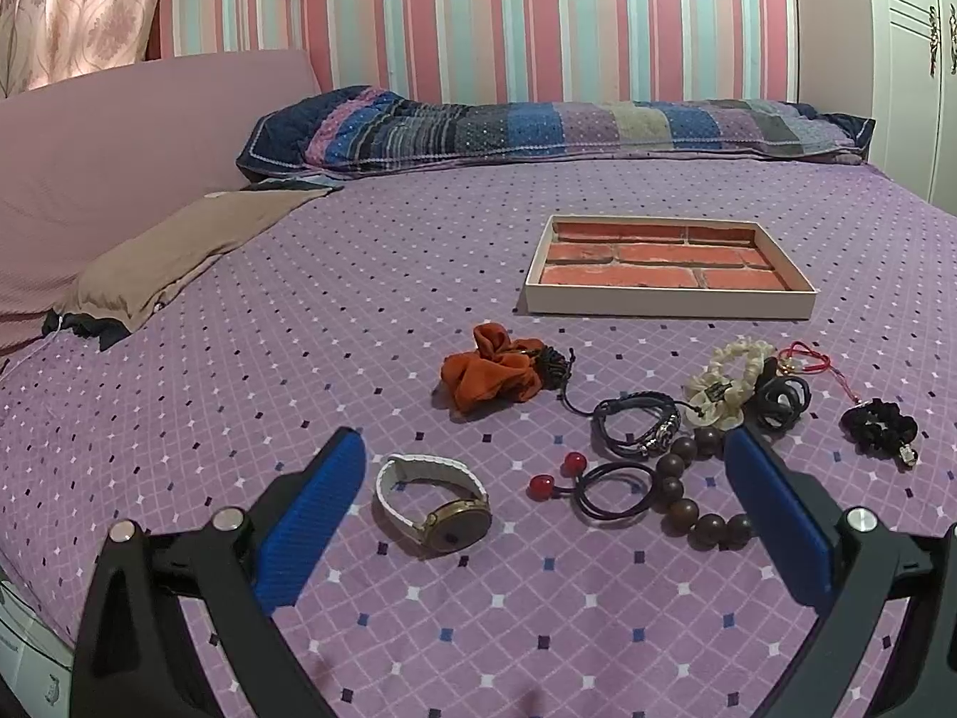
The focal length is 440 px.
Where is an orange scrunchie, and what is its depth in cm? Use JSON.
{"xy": [499, 369], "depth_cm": 33.3}
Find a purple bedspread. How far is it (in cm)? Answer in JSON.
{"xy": [567, 636], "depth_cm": 18.6}
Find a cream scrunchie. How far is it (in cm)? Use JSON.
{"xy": [725, 411], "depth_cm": 30.8}
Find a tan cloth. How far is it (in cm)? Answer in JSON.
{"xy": [234, 214], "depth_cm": 86.5}
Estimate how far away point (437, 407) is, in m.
0.35
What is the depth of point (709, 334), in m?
0.43
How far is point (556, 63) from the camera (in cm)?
171.0
